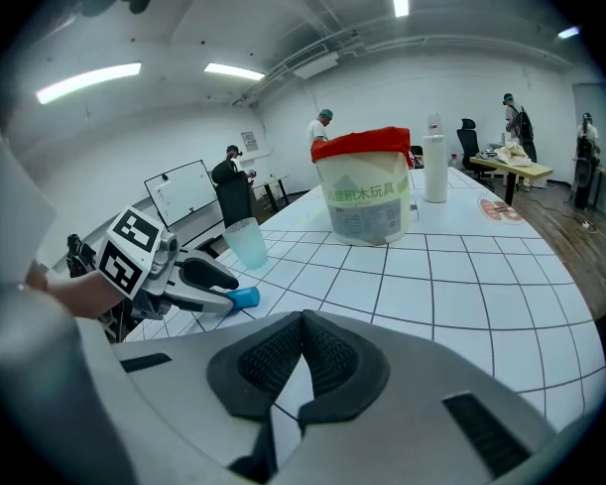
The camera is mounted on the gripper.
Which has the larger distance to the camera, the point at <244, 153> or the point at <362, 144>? The point at <244, 153> is the farther one.
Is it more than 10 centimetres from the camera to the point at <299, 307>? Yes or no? Yes.
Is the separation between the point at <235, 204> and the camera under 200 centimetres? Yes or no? Yes.
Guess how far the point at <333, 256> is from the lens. 28.2 centimetres or so.
